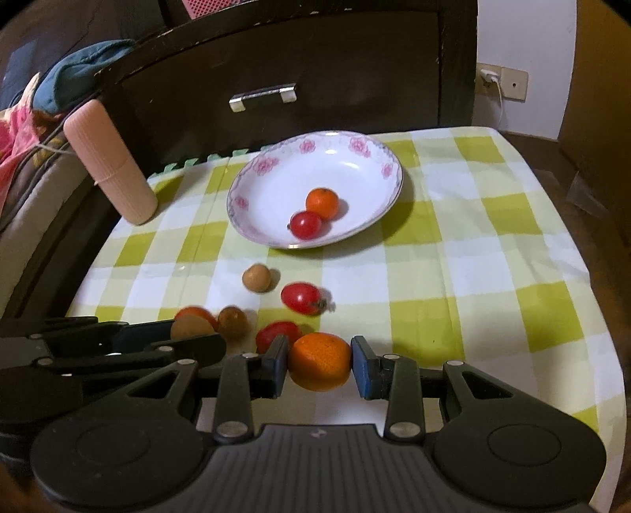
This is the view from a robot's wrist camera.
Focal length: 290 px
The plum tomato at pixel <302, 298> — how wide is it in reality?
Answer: Approximately 25 millimeters.
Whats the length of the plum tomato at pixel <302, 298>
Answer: Approximately 39 millimeters.
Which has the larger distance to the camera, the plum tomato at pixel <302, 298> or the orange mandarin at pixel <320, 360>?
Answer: The plum tomato.
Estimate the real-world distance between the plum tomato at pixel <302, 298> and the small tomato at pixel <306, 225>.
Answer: Approximately 70 millimeters.
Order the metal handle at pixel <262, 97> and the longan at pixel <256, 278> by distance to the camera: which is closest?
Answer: The longan.
